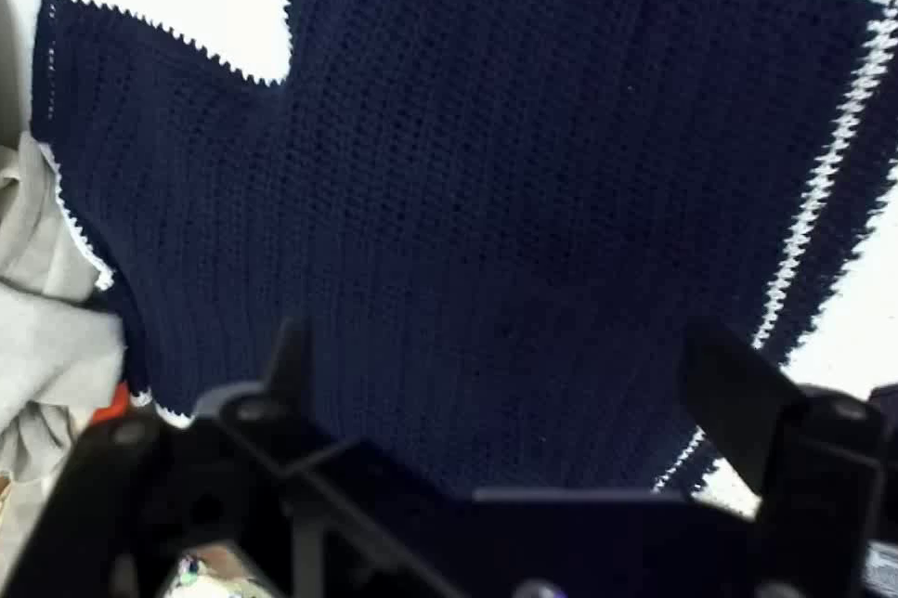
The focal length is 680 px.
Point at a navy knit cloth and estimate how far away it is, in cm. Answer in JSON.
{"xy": [514, 176], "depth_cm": 40.5}
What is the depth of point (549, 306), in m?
0.456
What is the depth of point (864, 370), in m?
0.441
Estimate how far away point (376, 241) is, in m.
0.432
